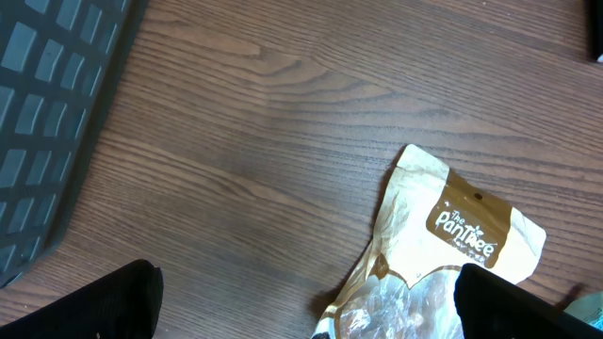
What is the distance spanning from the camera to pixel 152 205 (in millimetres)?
289

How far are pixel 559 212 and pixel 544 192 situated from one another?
23mm

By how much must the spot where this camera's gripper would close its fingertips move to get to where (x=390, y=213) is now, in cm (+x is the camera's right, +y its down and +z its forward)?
(7.7, 0.3, 17.0)

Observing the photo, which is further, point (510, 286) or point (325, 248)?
point (325, 248)

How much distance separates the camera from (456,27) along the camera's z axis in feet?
0.94

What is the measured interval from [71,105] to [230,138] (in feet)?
0.40

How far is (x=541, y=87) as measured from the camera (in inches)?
11.27

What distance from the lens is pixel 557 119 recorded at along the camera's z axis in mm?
286

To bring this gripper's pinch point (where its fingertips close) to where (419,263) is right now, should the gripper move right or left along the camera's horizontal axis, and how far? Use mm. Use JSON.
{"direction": "right", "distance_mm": 100}

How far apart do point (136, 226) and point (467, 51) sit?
356 millimetres

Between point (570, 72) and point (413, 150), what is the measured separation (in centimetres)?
16.9

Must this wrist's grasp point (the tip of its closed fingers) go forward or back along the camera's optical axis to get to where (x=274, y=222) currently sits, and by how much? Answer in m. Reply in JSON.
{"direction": "forward", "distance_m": 0.193}

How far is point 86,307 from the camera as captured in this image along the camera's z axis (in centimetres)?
6.7

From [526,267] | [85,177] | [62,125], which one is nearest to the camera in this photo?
[62,125]

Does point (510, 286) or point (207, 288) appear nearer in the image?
point (510, 286)

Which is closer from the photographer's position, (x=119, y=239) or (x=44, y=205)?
(x=44, y=205)

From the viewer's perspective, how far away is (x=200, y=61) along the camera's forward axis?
29.0 cm

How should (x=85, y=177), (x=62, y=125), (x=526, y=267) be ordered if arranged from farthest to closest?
1. (x=85, y=177)
2. (x=526, y=267)
3. (x=62, y=125)

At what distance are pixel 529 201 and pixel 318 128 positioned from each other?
211 mm

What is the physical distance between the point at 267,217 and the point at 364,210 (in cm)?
9.1

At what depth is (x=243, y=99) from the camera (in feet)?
0.95

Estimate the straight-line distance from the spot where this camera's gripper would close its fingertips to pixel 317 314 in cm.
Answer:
21.8

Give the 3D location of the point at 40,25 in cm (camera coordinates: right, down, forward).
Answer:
(-15.4, -8.5, 17.8)

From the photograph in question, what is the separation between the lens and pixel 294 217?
28.8 cm

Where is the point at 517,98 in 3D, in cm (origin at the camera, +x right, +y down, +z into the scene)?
(20.3, -6.8, 28.6)

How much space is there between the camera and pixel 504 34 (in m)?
0.29

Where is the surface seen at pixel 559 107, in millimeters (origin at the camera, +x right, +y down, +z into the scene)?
(242, -59, 286)
